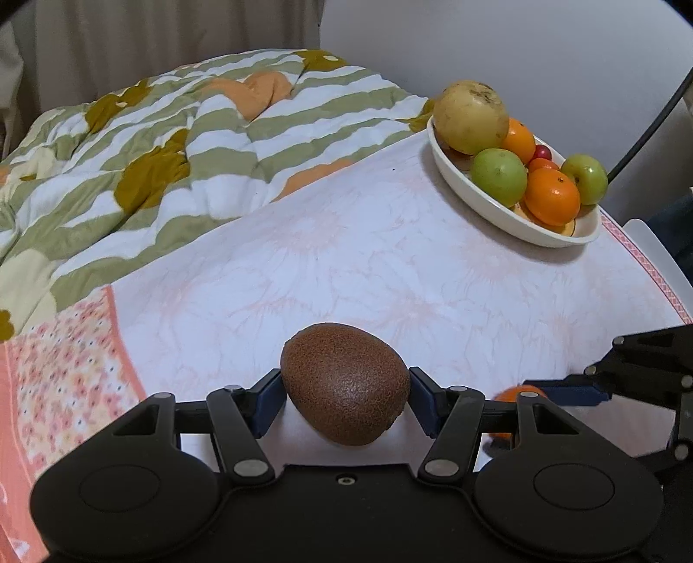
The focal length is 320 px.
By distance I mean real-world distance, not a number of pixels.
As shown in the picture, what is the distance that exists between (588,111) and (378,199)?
0.75m

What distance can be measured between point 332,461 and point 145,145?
675 millimetres

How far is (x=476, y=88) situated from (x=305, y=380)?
10.35 inches

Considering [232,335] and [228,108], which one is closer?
[232,335]

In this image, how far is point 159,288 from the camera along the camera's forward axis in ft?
0.61

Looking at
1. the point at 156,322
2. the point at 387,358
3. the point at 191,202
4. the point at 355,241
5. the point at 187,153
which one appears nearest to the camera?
the point at 387,358

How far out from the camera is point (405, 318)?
0.19 metres

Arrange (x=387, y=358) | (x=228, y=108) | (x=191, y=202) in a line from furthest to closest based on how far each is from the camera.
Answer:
(x=228, y=108), (x=191, y=202), (x=387, y=358)

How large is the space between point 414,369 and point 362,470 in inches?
3.54

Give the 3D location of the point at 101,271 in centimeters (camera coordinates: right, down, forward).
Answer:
(-35.8, -4.5, 37.2)

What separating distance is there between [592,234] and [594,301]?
6.0 centimetres

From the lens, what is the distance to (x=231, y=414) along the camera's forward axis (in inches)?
3.44

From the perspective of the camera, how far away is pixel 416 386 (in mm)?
135

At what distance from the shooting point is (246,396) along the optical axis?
114mm

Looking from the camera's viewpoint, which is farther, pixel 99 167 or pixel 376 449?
pixel 99 167

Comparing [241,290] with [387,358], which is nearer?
[387,358]

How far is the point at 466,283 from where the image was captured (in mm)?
213

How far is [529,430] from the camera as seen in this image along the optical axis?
0.231ft

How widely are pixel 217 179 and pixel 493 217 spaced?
379 mm

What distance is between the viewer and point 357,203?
23.7 cm

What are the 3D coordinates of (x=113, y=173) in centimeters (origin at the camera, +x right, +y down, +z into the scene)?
(-43.8, -24.2, 45.7)

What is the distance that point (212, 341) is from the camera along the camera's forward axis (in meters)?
0.17

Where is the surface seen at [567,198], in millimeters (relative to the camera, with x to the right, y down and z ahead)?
(194, -91, 226)
